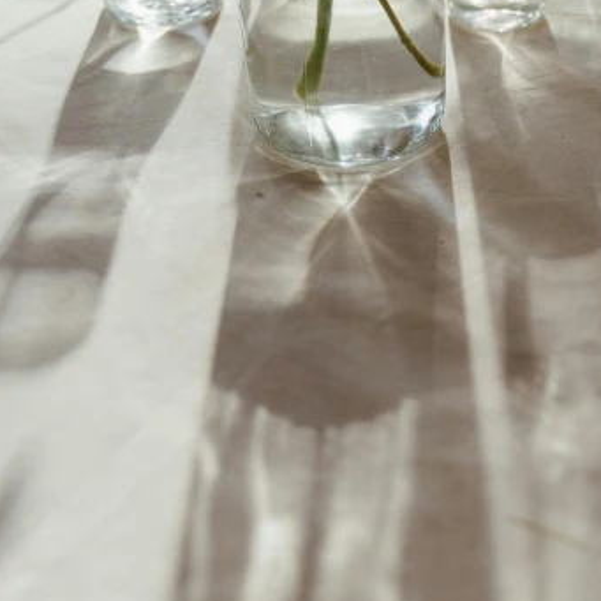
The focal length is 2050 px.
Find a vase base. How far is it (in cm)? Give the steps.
Location: (348, 134)
Edges: (261, 140), (439, 126)
Size in pixels = sqrt((439 - 261)^2 + (140 - 126)^2) = 179 px
Actual size: about 7.4 cm
Depth = focal length * actual size / size in pixels = 2050 * 7.4 / 179 = 84.7 cm
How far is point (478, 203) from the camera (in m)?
0.833
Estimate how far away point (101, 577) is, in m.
0.675
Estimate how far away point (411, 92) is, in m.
0.843
